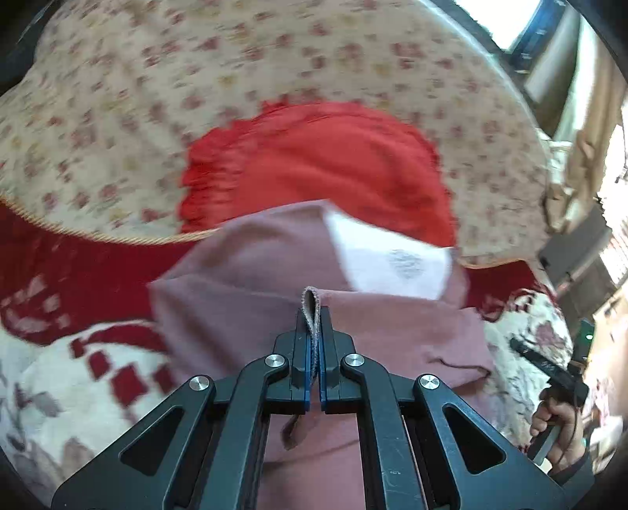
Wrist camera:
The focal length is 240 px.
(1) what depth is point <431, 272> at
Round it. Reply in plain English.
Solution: From the viewpoint of this photo, point <431, 272> is 27 cm away.
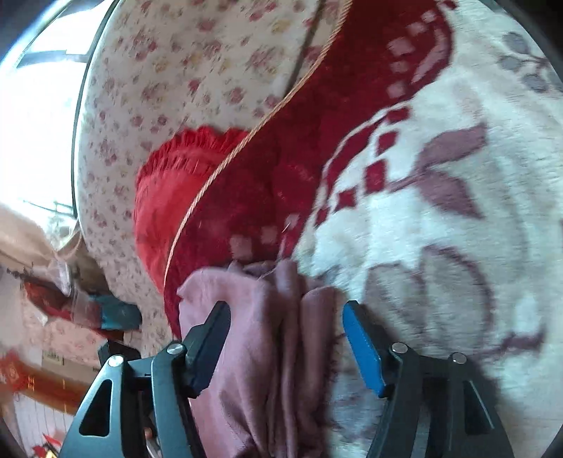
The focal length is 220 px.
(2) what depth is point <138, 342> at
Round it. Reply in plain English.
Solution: From the viewpoint of this photo, point <138, 342> is 127 cm away.
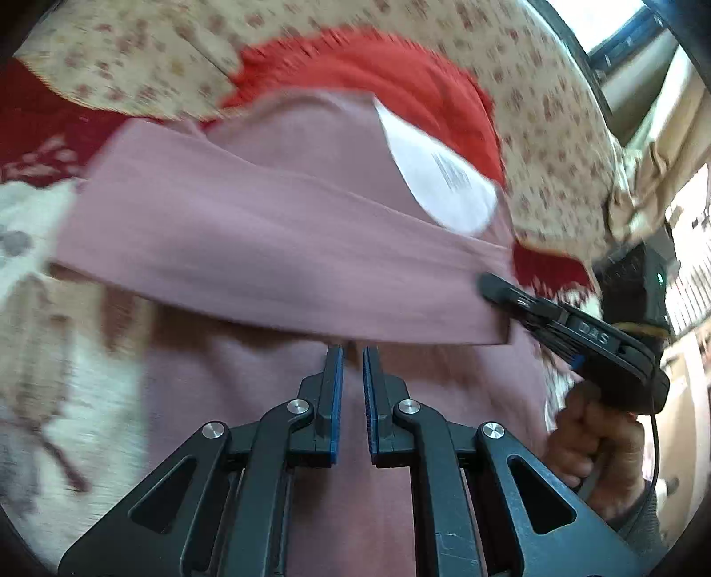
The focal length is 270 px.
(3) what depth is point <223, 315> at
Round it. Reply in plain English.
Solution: From the viewpoint of this photo, point <223, 315> is 11 cm away.
